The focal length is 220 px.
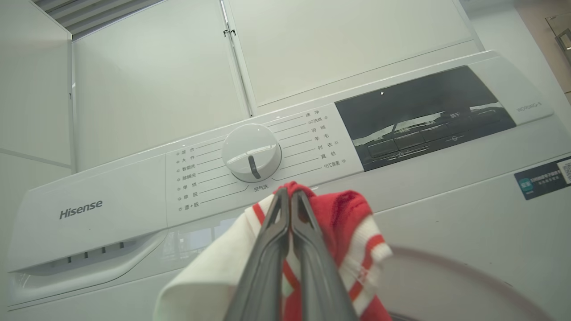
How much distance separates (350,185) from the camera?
191 mm
